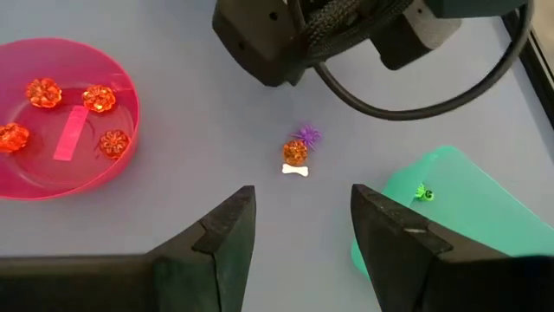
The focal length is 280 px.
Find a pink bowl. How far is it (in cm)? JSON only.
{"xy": [39, 177], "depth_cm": 21.7}
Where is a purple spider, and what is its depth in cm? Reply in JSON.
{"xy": [308, 134], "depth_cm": 28.3}
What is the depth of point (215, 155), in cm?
25.8
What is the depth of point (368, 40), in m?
0.341
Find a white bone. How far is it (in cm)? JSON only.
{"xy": [300, 170], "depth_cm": 26.7}
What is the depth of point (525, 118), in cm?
36.5
